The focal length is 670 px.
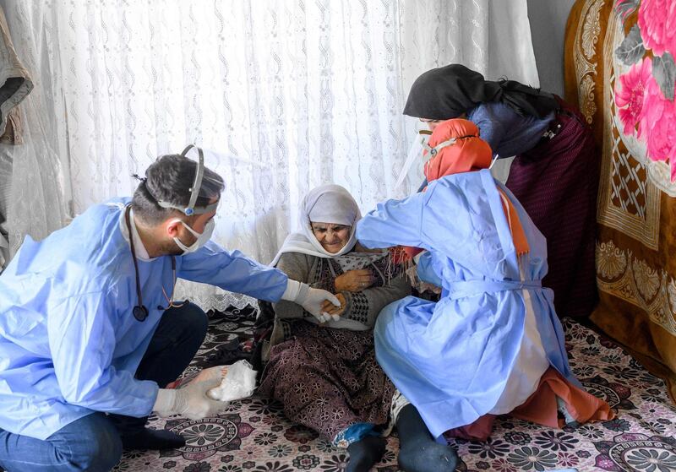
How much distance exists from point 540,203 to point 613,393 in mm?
806

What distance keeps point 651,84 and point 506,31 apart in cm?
82

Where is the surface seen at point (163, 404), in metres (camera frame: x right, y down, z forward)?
(-0.44, 0.43, 1.71)

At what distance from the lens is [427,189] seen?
2027 mm

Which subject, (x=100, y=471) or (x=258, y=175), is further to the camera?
(x=258, y=175)

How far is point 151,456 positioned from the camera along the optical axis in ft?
6.49

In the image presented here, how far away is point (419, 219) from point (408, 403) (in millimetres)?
562

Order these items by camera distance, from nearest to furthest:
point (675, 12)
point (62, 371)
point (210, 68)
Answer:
point (62, 371) → point (675, 12) → point (210, 68)

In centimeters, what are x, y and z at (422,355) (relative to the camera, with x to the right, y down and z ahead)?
(26, 36, 204)

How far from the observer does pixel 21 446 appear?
1.64 meters

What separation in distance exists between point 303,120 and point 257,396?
3.97 ft

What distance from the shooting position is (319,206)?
238 cm

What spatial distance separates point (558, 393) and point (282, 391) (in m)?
0.85

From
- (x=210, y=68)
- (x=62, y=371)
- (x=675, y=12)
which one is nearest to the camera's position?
(x=62, y=371)

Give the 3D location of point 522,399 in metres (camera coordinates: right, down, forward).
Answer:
(0.54, 0.48, 1.98)

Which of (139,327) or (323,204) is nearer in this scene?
(139,327)

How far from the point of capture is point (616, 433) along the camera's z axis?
2.01 m

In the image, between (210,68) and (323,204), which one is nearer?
(323,204)

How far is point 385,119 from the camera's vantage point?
2990 mm

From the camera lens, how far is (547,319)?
6.68ft

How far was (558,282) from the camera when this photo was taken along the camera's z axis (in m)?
2.78

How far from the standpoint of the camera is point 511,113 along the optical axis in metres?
2.50

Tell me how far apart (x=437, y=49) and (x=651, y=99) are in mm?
915
